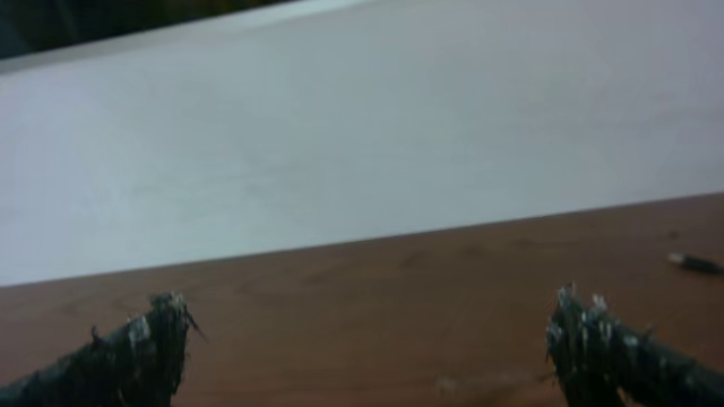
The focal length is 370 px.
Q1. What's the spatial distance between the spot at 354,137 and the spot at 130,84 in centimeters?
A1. 34.8

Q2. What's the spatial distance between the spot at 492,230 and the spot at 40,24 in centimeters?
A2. 85.6

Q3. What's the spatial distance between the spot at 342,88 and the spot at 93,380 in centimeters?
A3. 51.3

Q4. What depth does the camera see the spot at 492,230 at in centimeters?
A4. 58.4

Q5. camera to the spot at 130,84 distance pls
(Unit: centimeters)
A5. 55.1

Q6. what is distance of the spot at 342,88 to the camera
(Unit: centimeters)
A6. 54.0

